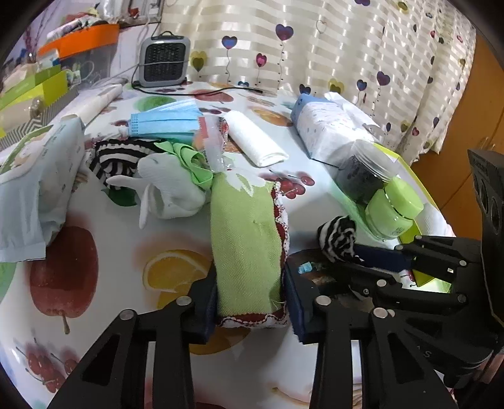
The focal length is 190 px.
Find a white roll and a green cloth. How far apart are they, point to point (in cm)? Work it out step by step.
White roll: at (249, 137), depth ≈ 21.2 cm
Green cloth: at (245, 239), depth ≈ 10.2 cm
Offset across the image ≈ 10.2 cm
Depth offset = 21.2 − 10.2 = 11.0 cm
Straight-line distance = √(offset across the image² + depth offset²) = √(10.2² + 11.0²) = 15.0 cm
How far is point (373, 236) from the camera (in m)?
0.187
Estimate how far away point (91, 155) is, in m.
0.116
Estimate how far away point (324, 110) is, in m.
0.236
